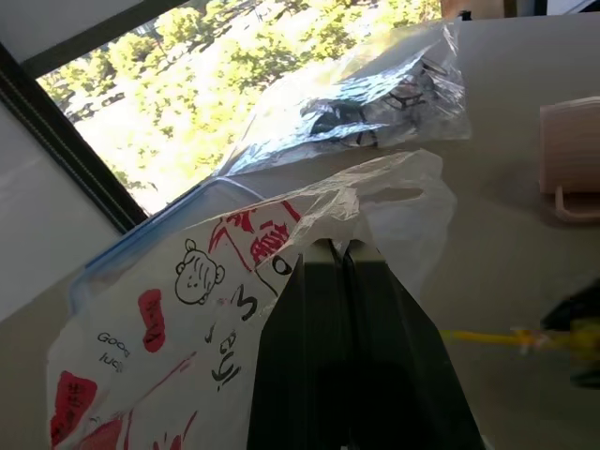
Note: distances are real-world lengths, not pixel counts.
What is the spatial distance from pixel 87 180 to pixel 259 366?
952 millimetres

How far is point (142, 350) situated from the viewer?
0.169m

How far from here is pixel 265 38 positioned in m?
1.116

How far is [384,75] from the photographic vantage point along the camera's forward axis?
1.545 ft

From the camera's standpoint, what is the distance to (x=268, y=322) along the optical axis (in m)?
0.070

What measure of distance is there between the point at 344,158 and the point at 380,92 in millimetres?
92

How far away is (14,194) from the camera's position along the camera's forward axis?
0.762 metres

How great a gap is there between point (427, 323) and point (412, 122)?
0.427 m

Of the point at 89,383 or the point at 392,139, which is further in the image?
the point at 392,139

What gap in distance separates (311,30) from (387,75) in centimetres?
85.4

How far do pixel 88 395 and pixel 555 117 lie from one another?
365 millimetres

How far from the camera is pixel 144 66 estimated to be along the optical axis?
37.78 inches

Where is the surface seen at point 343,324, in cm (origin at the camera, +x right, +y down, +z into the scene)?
(0.8, 1.8, 6.6)

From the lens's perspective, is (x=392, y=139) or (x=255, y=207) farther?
(x=392, y=139)

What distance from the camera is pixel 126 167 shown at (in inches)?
40.34

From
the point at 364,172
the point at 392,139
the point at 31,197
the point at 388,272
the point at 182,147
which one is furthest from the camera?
the point at 182,147

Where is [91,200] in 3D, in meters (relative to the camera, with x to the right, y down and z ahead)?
(-0.501, -0.065, 0.875)

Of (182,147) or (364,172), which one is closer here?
(364,172)

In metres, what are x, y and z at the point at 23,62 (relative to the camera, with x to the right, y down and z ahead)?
(-0.608, -0.363, 0.797)

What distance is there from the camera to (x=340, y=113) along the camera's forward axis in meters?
0.474

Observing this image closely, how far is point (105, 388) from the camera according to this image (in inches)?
6.75

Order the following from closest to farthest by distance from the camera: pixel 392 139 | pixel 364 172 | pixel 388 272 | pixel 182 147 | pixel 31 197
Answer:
pixel 388 272 → pixel 364 172 → pixel 392 139 → pixel 31 197 → pixel 182 147

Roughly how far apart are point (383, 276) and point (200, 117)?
1.114 metres
